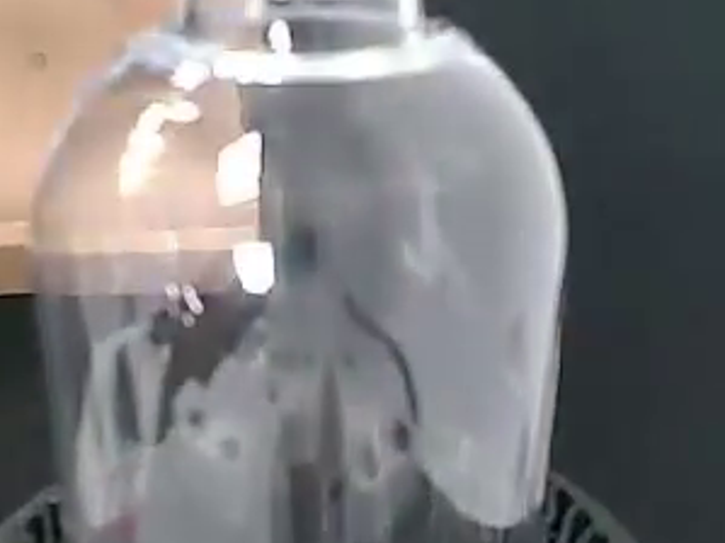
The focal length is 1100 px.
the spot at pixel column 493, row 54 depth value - 39 centimeters.
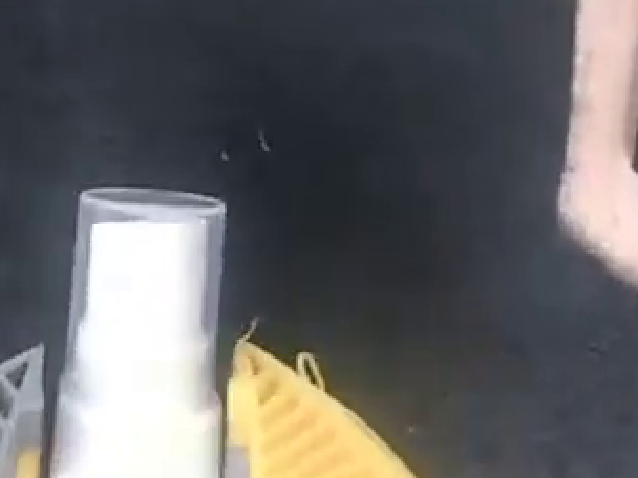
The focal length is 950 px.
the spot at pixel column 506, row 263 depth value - 13 centimeters.
